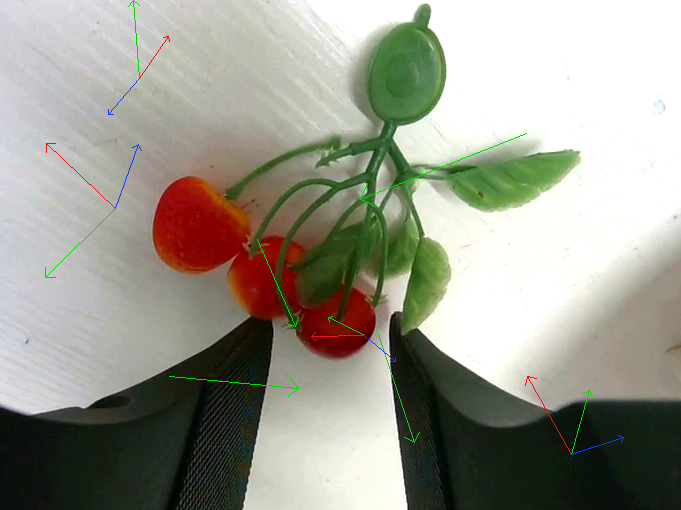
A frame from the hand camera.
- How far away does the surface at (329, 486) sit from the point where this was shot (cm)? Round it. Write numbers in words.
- Twenty centimetres.
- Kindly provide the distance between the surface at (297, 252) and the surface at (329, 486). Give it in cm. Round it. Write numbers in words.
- Thirteen centimetres.
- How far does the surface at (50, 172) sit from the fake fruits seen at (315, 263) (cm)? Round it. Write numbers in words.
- Seven centimetres.
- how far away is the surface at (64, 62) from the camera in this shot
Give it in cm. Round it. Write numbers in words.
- Eleven centimetres.
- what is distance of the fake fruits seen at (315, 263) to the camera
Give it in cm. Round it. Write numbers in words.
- Thirteen centimetres.
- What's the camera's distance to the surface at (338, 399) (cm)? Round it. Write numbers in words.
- Seventeen centimetres.
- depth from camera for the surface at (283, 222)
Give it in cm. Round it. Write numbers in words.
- Thirteen centimetres.
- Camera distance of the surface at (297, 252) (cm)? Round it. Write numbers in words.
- Thirteen centimetres.
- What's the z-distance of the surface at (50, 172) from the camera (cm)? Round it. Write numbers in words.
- Twelve centimetres.
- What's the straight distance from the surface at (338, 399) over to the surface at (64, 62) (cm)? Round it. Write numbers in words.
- Fourteen centimetres.
